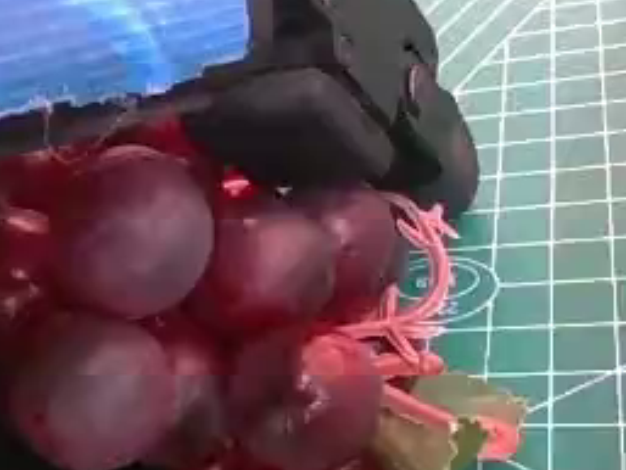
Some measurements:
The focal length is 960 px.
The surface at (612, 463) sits 12.8 cm from the camera.
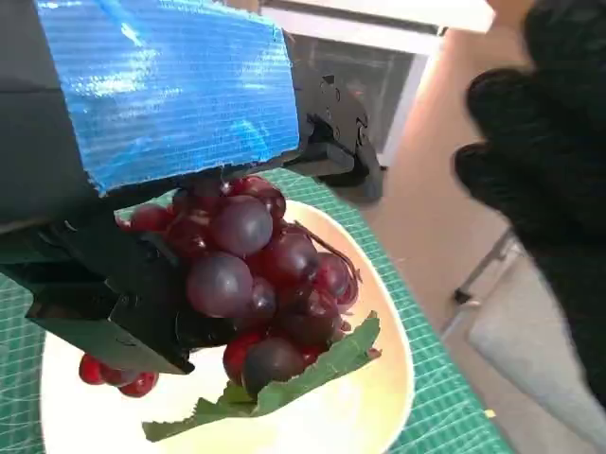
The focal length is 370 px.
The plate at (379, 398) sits 25.3 cm from the camera.
